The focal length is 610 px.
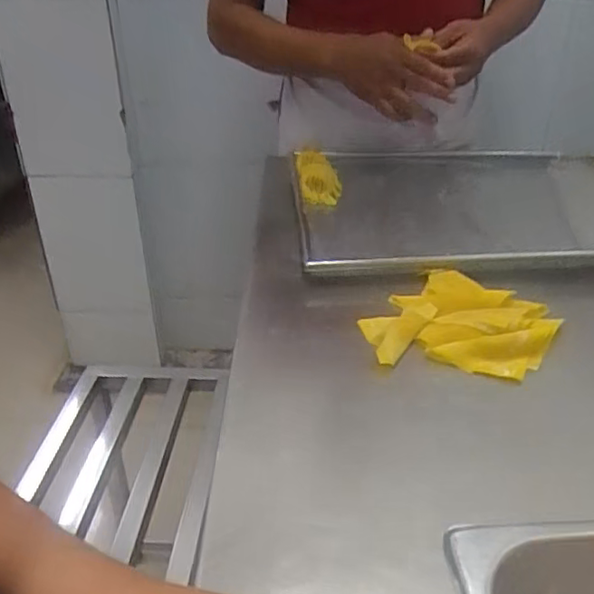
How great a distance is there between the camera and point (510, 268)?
724 millimetres

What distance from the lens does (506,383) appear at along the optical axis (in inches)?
22.25

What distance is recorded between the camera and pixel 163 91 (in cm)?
129.2

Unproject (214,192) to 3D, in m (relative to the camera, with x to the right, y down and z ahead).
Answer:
(-0.200, -0.253, 1.473)

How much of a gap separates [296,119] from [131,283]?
659 mm

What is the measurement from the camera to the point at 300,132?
3.994 ft

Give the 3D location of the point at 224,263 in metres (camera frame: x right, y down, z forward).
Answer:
(-0.195, -0.088, 1.631)

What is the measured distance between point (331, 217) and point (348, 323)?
26.1 cm

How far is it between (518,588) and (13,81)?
58.71 inches

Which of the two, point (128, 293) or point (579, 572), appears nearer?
point (579, 572)

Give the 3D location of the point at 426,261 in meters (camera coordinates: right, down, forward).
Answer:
(0.149, -0.041, 0.706)

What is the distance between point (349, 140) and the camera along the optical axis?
45.33 inches

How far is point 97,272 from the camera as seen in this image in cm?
158.1

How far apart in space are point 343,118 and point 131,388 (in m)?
0.593

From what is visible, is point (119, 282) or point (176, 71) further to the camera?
point (119, 282)

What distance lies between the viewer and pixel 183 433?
3.414 feet

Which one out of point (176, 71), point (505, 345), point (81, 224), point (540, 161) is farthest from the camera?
point (81, 224)

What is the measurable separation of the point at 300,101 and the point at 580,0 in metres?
0.727

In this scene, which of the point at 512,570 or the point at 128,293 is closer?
the point at 512,570

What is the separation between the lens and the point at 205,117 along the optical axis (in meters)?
1.268

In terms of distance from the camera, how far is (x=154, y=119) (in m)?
1.357

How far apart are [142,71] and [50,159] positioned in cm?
36.6

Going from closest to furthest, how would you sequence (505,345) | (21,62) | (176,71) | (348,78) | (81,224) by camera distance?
(505,345)
(348,78)
(176,71)
(21,62)
(81,224)
